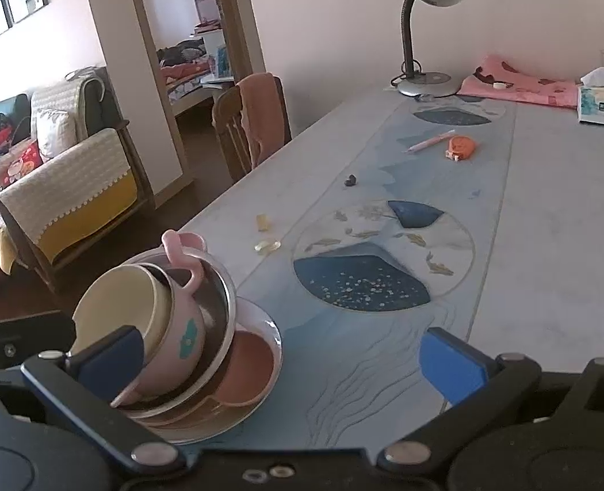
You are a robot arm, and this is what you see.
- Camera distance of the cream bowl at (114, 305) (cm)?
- 39 centimetres
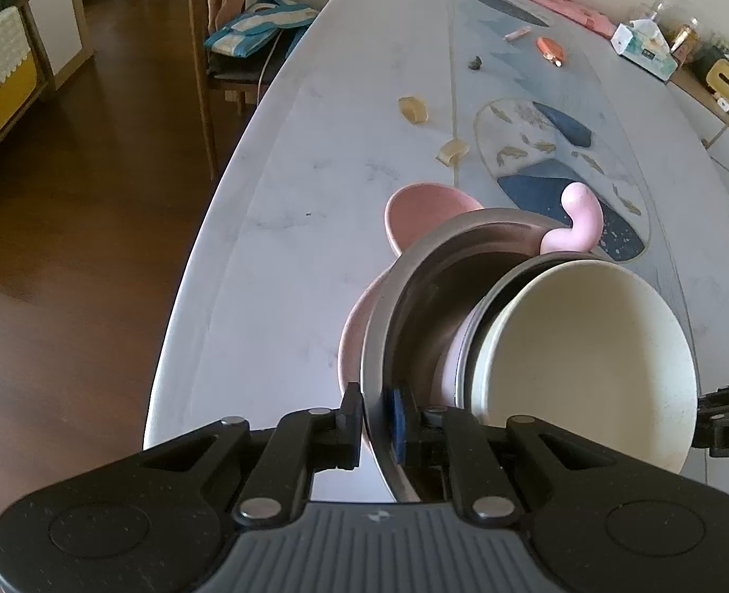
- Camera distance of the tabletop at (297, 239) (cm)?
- 29 centimetres
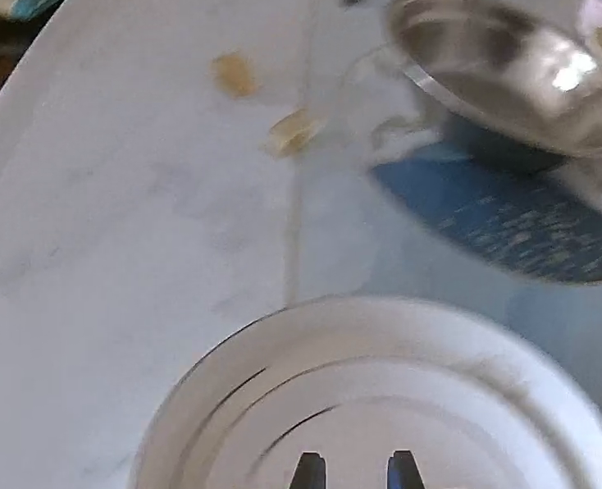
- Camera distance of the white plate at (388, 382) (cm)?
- 26 centimetres
